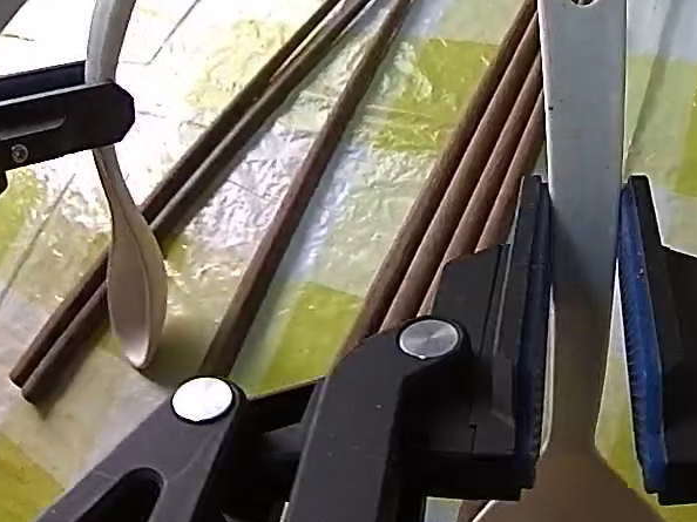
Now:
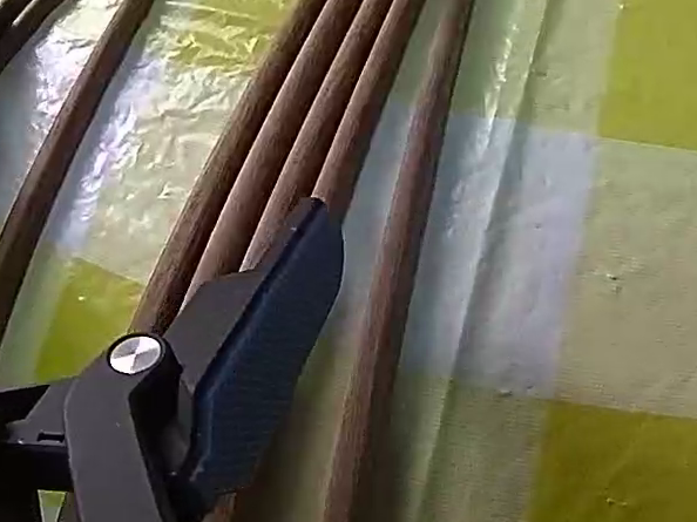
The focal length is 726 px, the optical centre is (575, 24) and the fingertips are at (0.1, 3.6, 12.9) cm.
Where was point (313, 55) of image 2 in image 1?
[479, 146]
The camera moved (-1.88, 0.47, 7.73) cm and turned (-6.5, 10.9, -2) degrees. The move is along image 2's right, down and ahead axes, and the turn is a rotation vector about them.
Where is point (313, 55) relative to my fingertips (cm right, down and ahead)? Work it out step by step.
Same point in image 1: (479, 146)
Lens distortion: too large to triangulate
Depth ≈ 16.5 cm
Right of the camera ≈ -6.2 cm
Down from the camera ≈ 0.7 cm
Offset = (right, down, depth) - fingertips = (-6.2, 0.7, 16.5) - (0.1, 3.6, 12.9) = (-6.3, -2.9, 3.6) cm
Between the fingers? no
